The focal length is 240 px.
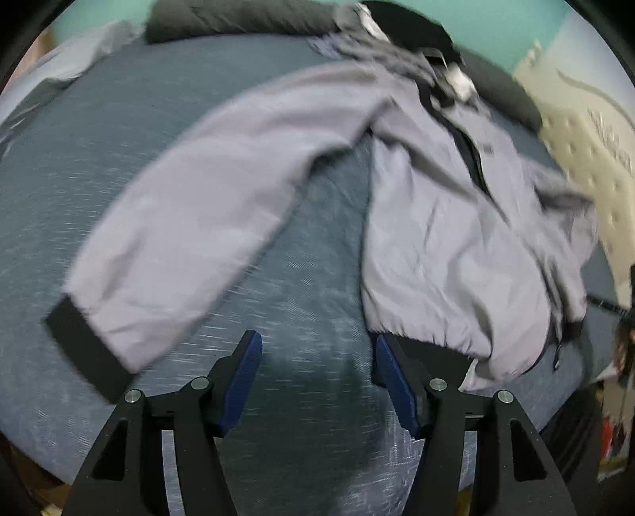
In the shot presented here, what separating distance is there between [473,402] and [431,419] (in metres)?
0.020

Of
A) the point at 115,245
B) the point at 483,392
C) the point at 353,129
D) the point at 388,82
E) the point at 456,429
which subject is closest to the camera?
the point at 456,429

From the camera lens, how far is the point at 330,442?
0.536 ft

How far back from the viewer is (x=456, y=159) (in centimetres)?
34.8

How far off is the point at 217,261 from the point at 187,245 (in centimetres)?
3.3

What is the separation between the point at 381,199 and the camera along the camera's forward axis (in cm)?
25.6

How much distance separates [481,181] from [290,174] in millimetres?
368

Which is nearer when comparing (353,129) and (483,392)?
(483,392)

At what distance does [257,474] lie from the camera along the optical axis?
139mm

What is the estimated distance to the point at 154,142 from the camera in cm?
24.2

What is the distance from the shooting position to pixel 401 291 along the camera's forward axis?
211mm

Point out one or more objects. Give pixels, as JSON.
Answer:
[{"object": "tufted cream headboard", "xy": [587, 151]}, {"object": "black cuff", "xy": [85, 349]}]

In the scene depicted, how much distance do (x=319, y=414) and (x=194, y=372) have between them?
0.346 ft

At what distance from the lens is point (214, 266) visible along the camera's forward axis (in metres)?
0.193

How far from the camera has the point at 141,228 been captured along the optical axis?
17.9cm

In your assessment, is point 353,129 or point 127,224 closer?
point 127,224

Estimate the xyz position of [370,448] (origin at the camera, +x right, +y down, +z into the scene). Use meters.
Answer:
(0.045, 0.154, 0.167)

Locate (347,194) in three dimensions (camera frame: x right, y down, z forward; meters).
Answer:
(0.035, -0.089, 0.279)
